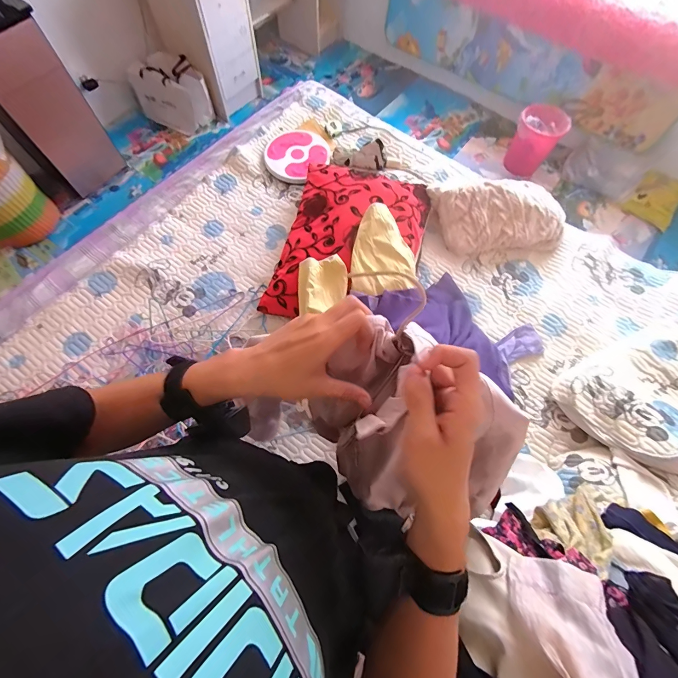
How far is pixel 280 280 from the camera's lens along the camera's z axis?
1.05 metres

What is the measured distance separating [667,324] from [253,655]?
55.55 inches

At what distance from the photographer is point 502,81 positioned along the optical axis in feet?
6.17

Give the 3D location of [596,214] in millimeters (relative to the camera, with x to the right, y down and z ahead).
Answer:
(1379, -668, 1817)

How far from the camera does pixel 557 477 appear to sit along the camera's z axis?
0.90 m

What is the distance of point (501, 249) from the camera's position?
3.919 ft

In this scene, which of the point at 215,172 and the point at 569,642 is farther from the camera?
the point at 215,172

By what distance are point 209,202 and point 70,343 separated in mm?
660

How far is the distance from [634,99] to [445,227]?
1352mm

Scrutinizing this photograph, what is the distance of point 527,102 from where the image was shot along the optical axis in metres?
1.85

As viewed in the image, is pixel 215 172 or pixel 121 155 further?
pixel 121 155

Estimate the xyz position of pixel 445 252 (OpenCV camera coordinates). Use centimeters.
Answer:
(38.0, -30.6, 120.6)

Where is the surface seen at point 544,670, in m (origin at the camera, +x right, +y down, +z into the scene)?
(0.264, 0.425, 0.436)

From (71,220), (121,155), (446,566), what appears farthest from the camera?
(121,155)

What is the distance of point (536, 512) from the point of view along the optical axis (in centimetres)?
78.4

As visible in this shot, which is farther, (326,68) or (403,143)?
(326,68)

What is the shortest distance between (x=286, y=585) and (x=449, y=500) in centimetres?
13.9

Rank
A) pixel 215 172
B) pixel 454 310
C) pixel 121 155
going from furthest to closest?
1. pixel 121 155
2. pixel 215 172
3. pixel 454 310

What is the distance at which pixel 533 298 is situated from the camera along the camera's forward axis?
1147mm

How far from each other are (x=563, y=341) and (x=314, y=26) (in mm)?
2300

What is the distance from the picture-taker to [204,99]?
71.65 inches

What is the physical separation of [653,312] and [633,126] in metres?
1.19

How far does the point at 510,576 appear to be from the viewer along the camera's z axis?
552 millimetres
